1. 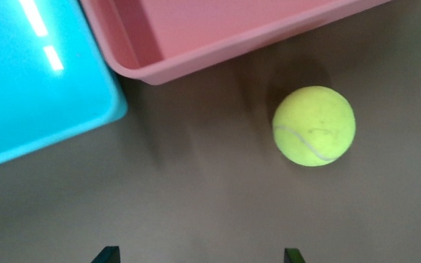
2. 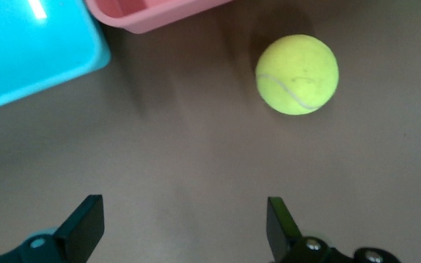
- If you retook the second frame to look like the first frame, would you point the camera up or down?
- up
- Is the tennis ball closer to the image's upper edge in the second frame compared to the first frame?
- yes
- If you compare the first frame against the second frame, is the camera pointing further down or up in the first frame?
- up
